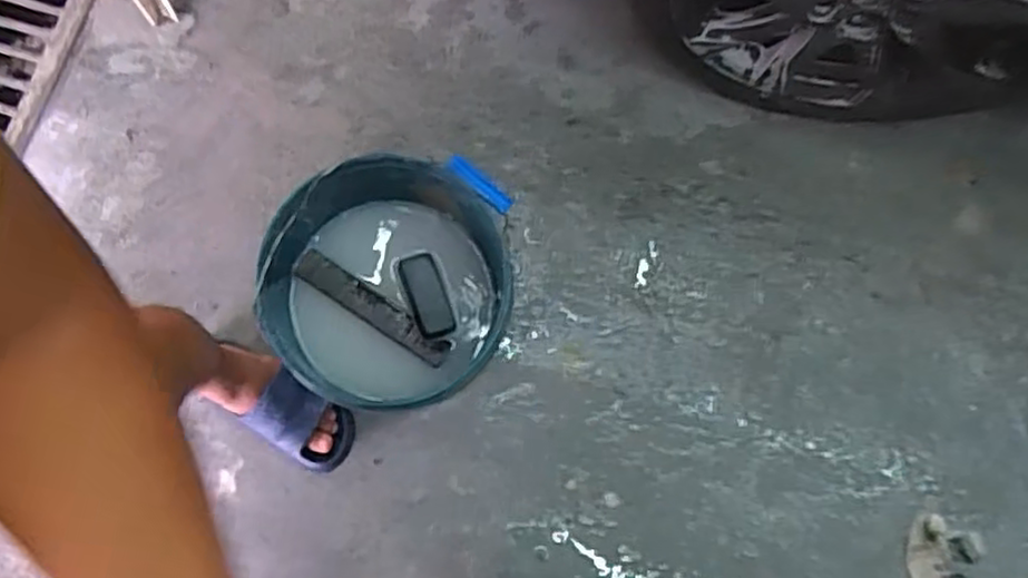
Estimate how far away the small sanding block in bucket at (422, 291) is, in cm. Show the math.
Edge pixels: (412, 255), (442, 340)
True span ≈ 12.0 cm
Span in the image = √((442 - 412)² + (340 - 255)²) = 90 px
Focal length ≈ 790 px
Distance = focal length · true span / span in the image = 790 · 12.0 / 90 = 105.3 cm
